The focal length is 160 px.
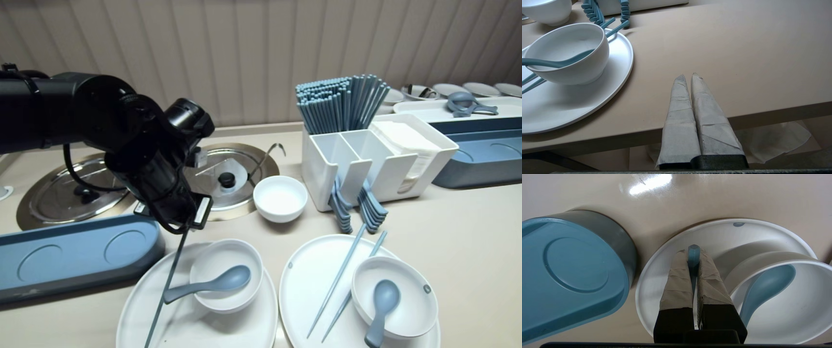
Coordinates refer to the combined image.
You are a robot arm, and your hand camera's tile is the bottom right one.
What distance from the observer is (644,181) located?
0.163m

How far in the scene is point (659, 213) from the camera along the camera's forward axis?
0.177m

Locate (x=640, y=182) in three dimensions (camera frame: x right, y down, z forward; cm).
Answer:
(-3.8, -8.3, 16.3)

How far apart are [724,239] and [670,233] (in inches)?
2.52

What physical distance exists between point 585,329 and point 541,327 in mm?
68

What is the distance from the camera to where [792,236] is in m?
0.174

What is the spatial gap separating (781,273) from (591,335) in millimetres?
315

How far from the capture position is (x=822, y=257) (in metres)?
0.194

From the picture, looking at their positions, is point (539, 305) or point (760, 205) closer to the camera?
point (760, 205)

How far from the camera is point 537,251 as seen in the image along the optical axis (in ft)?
0.564

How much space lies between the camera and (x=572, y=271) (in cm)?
18.7

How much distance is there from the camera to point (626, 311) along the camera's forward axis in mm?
252

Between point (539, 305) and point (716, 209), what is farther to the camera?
point (539, 305)

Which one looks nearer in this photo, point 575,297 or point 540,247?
point 540,247

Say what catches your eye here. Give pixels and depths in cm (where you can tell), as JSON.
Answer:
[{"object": "chopstick", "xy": [693, 257]}, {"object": "plate", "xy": [656, 270], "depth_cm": 20.0}]

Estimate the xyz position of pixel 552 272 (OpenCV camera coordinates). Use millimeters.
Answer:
(-149, 11, 187)

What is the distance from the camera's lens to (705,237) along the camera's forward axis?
0.182 metres

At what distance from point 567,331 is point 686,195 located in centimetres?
30.7
